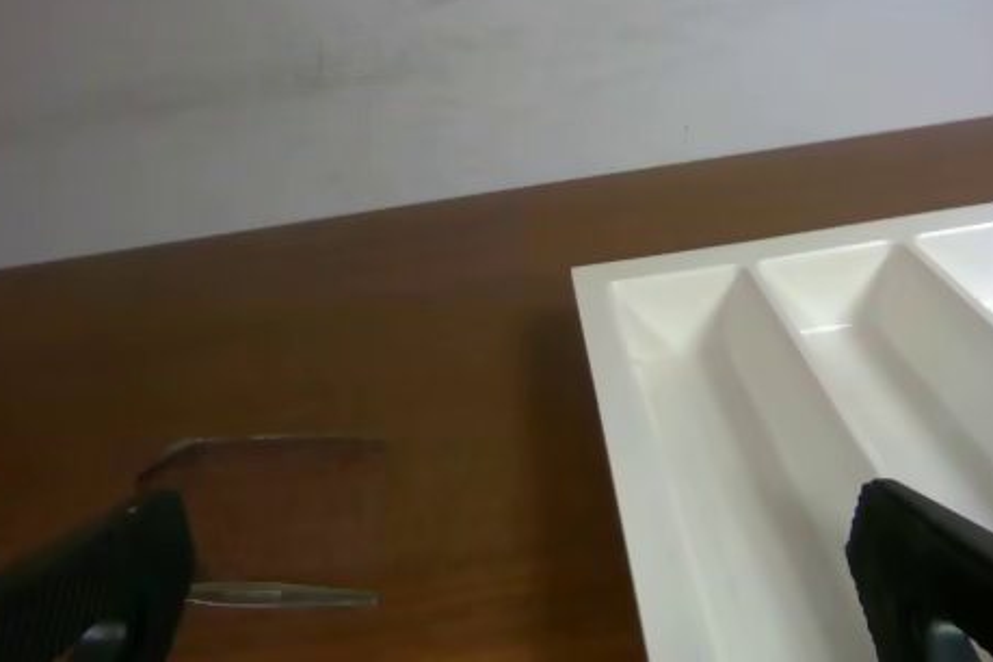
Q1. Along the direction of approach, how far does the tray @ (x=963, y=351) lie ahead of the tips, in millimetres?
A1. ~212 millimetres

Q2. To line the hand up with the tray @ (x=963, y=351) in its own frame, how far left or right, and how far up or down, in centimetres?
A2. right: 20.8 centimetres and down: 10.7 centimetres

